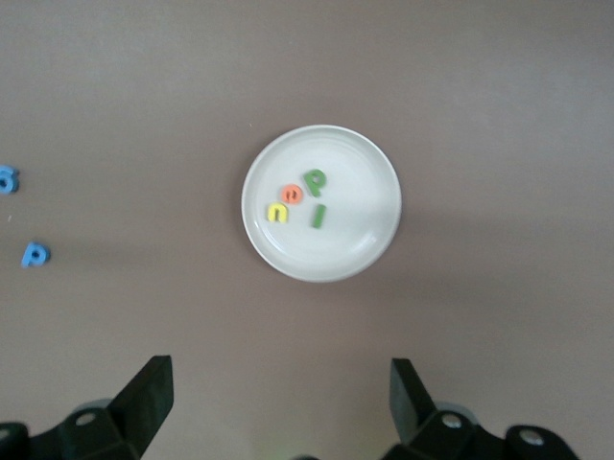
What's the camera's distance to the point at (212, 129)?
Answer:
453 mm
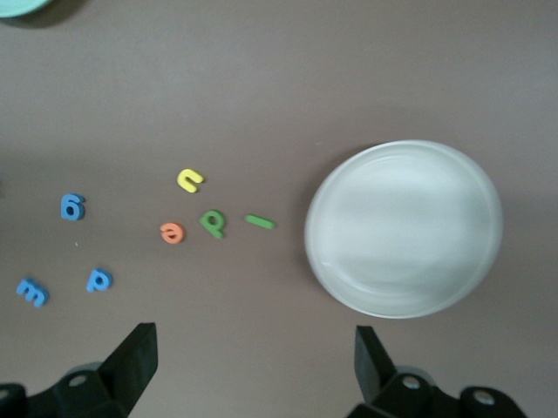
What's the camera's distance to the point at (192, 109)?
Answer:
372 mm
